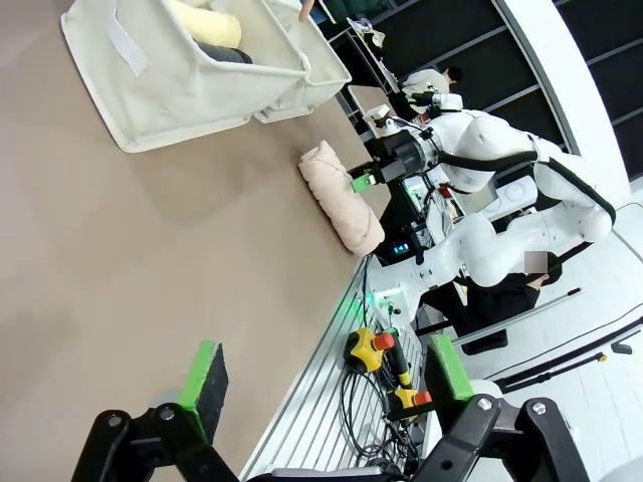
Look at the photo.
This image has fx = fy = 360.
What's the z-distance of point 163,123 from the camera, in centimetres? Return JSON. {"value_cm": 33}
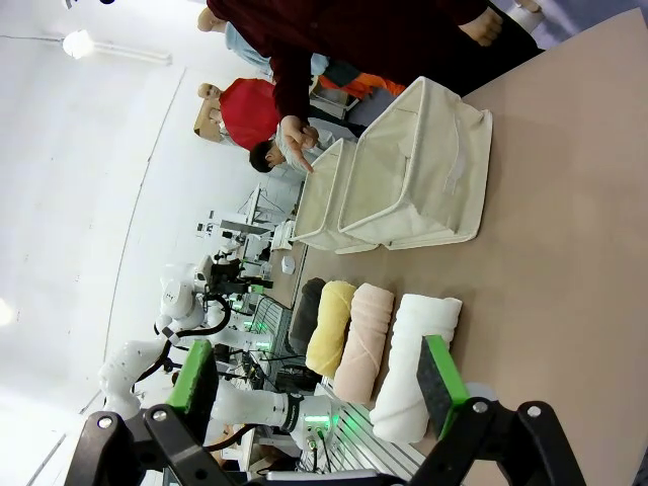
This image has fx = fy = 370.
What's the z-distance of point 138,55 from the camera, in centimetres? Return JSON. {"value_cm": 447}
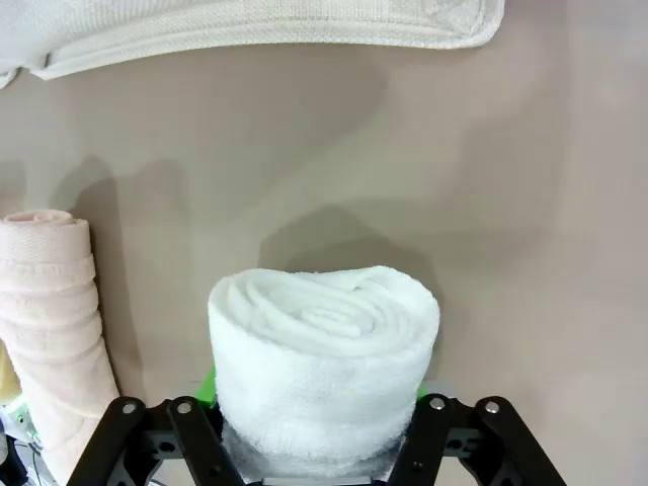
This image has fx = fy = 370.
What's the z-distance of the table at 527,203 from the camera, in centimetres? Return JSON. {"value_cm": 12}
